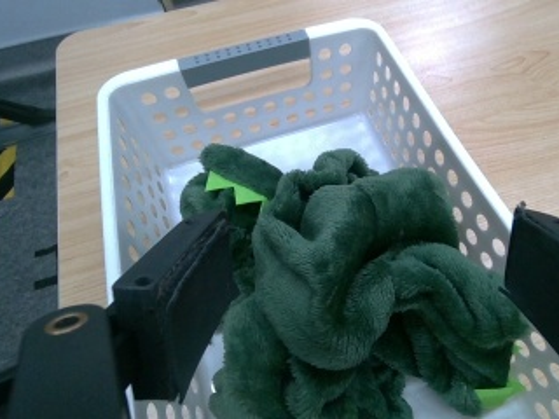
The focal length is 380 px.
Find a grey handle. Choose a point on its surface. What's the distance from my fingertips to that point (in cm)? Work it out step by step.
Where the fingertips would meet: pixel (362, 234), depth: about 11.4 cm
Grey handle: pixel (208, 67), depth: about 22.4 cm
Forward = object depth - fingertip depth = 22.4 - 11.4 = 11.0 cm
Right of the fingertips: about -8.2 cm
Down from the fingertips: about -9.2 cm
Total distance = sqrt(forward^2 + right^2 + down^2) = sqrt(11.0^2 + (-8.2)^2 + (-9.2)^2) = 16.5 cm
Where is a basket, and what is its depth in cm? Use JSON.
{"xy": [358, 109], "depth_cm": 28.8}
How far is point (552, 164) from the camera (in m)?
0.273
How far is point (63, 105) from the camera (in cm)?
31.0
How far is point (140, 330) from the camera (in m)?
0.064
